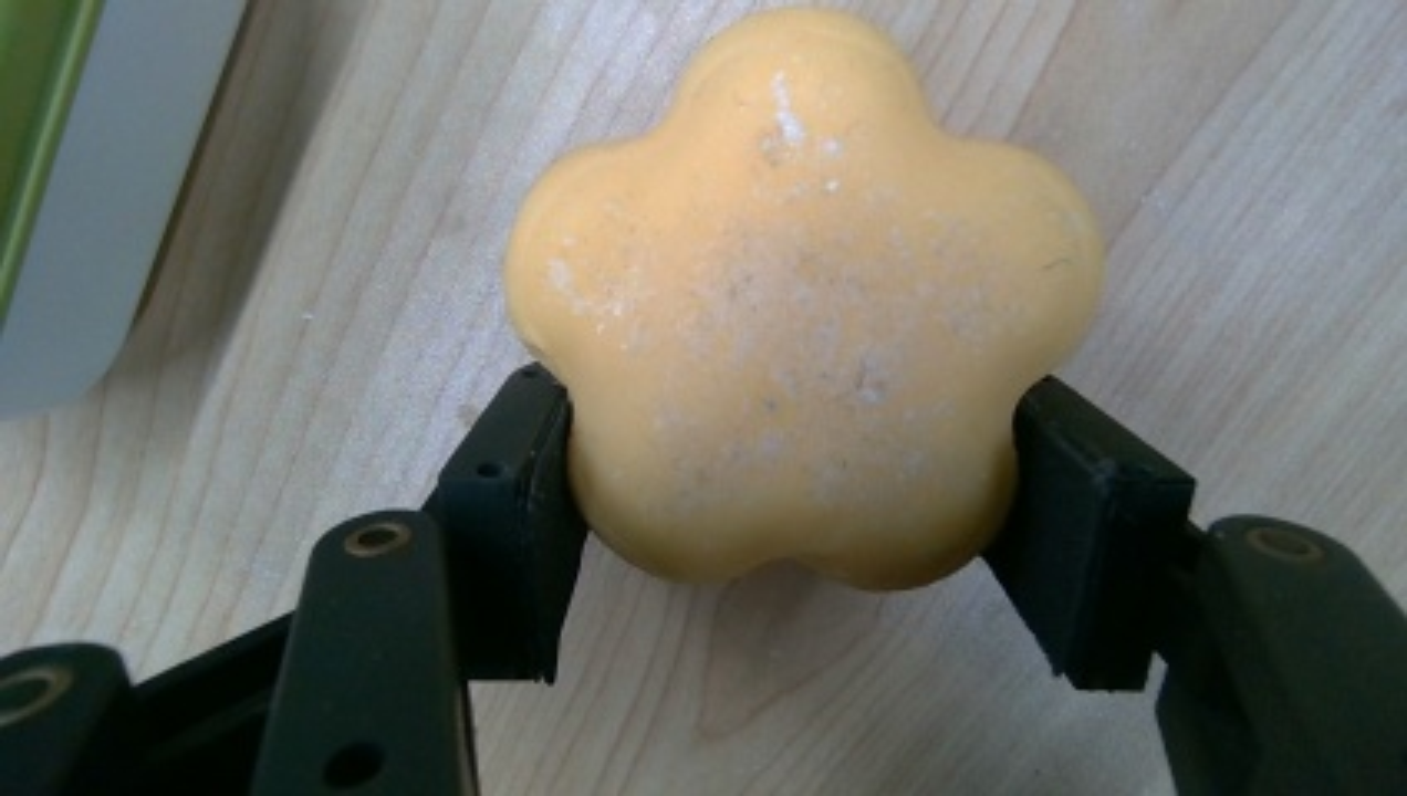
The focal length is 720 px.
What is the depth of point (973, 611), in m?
0.111
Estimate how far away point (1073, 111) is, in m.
0.098
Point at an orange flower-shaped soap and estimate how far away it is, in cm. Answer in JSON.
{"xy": [804, 273], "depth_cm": 6.4}
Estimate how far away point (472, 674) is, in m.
0.073
